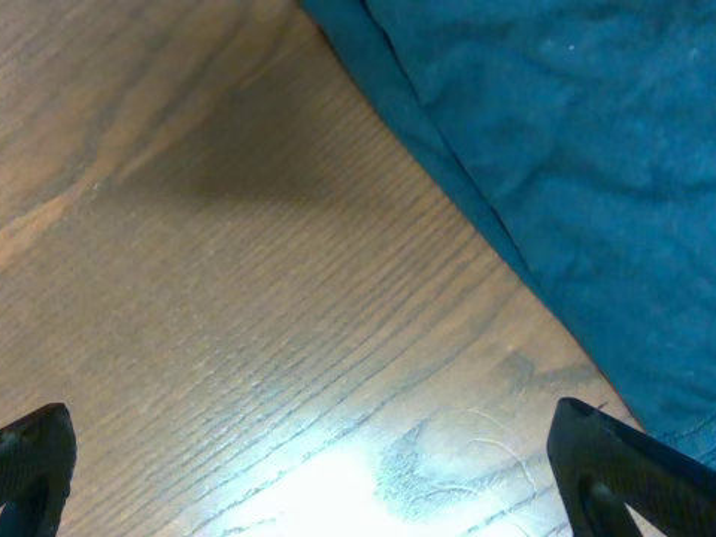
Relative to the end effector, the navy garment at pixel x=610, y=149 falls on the right.
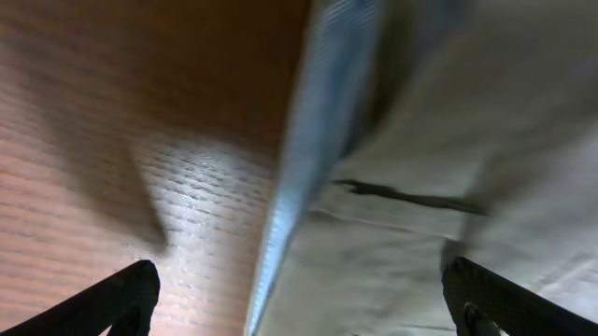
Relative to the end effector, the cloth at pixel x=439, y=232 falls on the right.
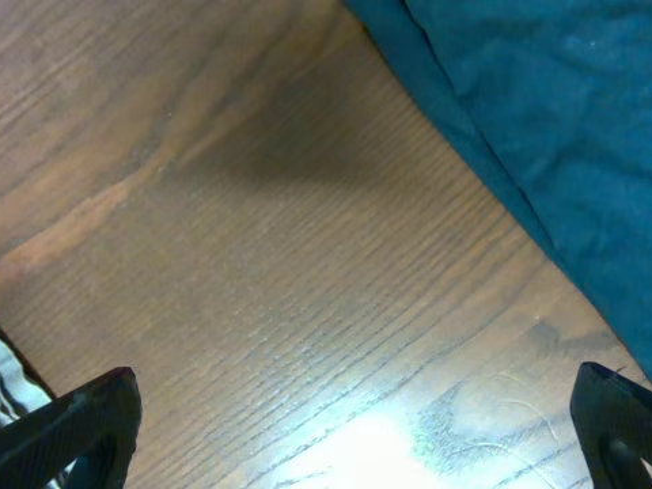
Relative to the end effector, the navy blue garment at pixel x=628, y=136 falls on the right.
